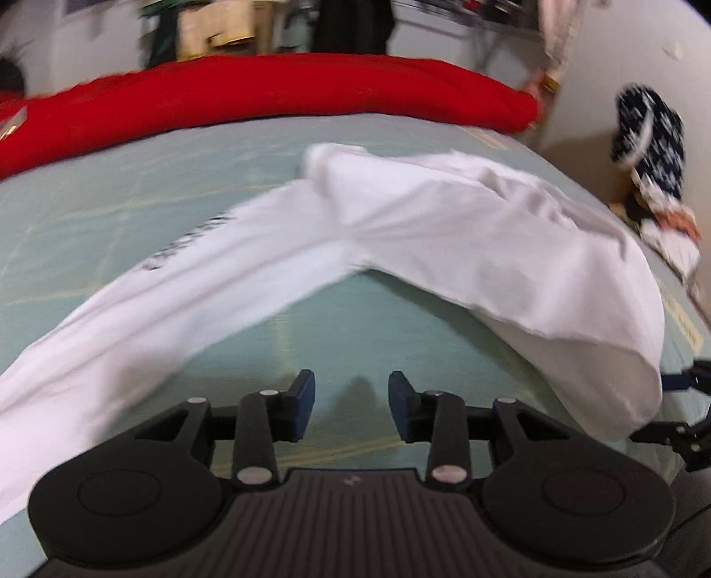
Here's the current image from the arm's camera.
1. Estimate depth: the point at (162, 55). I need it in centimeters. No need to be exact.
106 centimeters
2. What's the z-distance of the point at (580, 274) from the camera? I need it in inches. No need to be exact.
7 inches
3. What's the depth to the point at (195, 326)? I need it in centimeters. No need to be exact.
20 centimeters
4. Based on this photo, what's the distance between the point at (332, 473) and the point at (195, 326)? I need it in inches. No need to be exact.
7 inches
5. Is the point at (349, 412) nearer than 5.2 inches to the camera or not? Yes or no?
no
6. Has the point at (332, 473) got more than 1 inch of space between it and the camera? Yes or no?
yes
